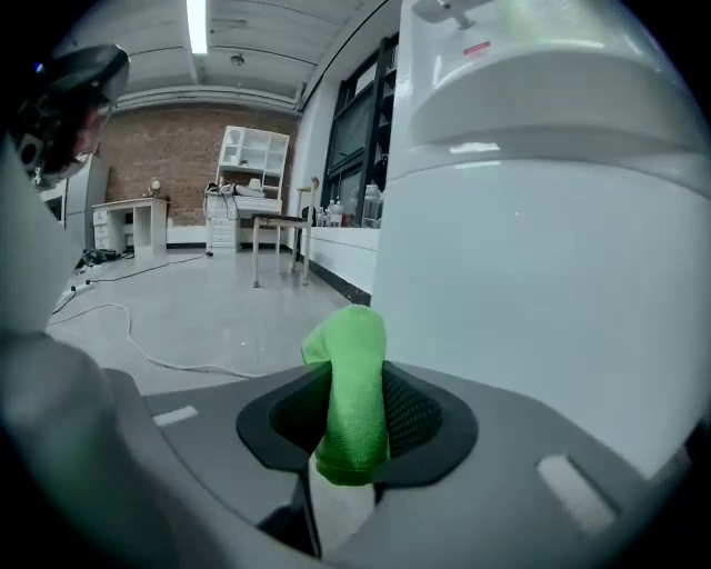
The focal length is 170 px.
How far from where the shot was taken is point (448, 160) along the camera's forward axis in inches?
3.89

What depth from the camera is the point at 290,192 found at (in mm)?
2350

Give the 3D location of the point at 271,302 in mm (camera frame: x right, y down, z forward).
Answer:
(-409, 110, 743)

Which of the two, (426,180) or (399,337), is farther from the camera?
(399,337)

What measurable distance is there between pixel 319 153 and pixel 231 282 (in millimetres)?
1816

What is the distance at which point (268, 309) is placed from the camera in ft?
2.206

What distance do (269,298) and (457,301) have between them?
0.852 meters

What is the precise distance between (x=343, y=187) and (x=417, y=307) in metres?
1.950

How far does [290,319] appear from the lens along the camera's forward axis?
0.630 m

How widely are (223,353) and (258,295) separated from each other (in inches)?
18.56

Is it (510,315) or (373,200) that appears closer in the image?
(510,315)

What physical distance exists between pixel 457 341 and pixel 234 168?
318.8cm

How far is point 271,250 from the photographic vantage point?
2.499m

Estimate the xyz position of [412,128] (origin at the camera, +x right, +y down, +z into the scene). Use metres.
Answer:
(0.049, -0.135, 0.114)

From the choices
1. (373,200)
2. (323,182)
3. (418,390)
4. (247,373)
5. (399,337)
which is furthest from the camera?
(323,182)

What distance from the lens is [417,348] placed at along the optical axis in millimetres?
139

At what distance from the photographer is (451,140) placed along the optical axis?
9.0 centimetres

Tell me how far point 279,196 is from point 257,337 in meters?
2.653

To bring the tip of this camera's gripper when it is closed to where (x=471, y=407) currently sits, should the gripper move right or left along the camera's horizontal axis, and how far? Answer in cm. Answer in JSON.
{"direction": "right", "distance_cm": 5.0}

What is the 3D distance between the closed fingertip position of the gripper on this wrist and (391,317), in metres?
0.075

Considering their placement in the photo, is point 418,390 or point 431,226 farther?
point 431,226

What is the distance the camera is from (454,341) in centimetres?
10.8

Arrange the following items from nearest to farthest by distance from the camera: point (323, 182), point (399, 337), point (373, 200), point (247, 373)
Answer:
point (399, 337)
point (247, 373)
point (373, 200)
point (323, 182)

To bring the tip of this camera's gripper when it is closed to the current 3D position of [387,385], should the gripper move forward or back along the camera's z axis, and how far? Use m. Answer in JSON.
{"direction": "back", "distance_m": 0.021}

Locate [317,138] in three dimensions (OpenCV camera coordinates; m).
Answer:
(-0.495, -1.752, 1.670)

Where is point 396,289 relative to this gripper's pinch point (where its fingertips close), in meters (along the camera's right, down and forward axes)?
(0.045, -0.044, 0.052)

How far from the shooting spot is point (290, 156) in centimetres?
235.0
